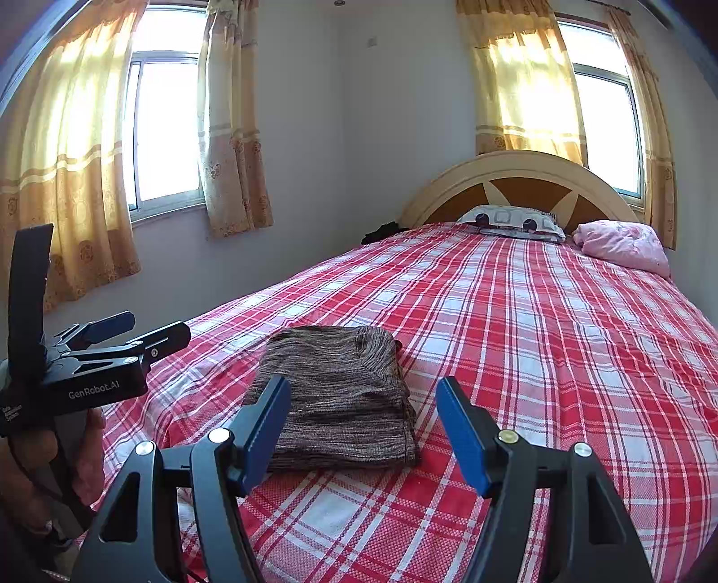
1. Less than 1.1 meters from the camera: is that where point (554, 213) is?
nope
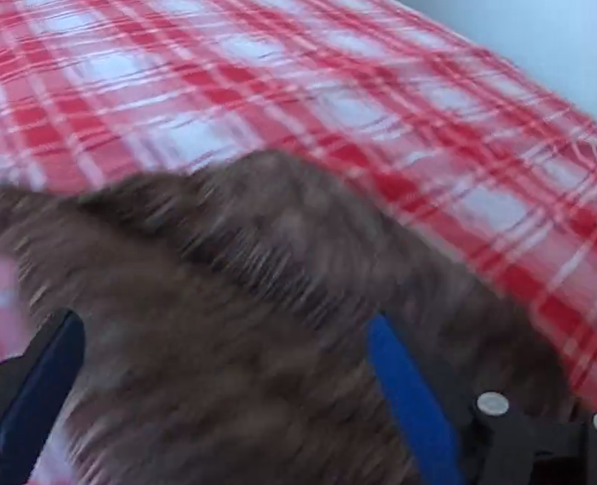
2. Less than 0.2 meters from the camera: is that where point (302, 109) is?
nope
